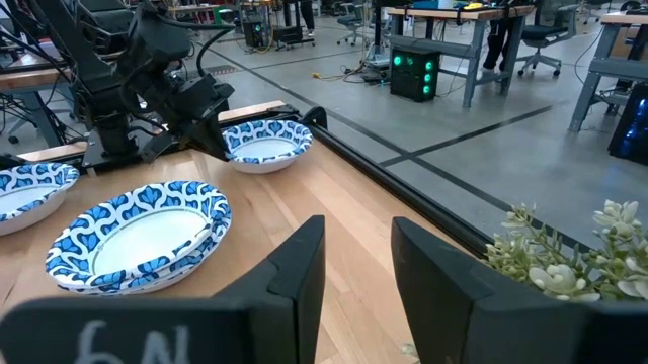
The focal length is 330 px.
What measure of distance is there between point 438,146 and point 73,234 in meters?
2.58

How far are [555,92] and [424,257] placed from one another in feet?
14.59

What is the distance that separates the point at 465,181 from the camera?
7.005 ft

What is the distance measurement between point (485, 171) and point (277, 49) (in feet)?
14.35

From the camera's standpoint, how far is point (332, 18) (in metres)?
6.29

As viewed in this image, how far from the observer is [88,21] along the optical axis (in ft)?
1.53

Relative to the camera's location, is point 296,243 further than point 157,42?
No

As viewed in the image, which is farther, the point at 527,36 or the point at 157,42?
the point at 527,36

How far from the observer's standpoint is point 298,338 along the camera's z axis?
6.2 centimetres

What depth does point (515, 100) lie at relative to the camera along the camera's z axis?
3.44m

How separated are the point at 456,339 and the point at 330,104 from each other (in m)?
3.70

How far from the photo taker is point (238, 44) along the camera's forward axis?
585.8cm

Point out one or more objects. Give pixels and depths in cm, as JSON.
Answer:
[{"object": "bowl", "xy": [265, 143], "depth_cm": 64.4}]

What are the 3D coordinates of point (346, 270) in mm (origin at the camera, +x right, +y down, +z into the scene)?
(25, 99, 363)

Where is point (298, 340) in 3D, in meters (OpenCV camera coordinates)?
(-0.005, 0.031, 0.062)

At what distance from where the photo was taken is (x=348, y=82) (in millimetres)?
4328

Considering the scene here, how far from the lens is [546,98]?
11.292 feet

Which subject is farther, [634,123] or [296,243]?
[634,123]
